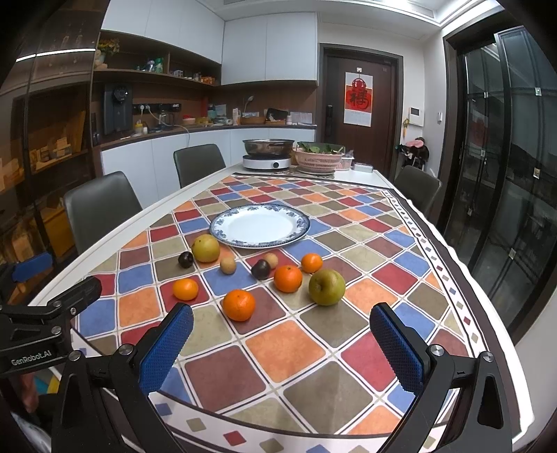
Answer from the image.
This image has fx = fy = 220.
Q: How wide is the yellow pear @ x=205, y=247 where the fingers would close on it?
[1] 0.134 metres [2] 0.028 metres [3] 0.048 metres [4] 0.080 metres
A: 3
Q: Could you figure out which of the green pear @ x=326, y=286 and the empty blue-rimmed white plate is farther away?
[1] the empty blue-rimmed white plate [2] the green pear
A: 1
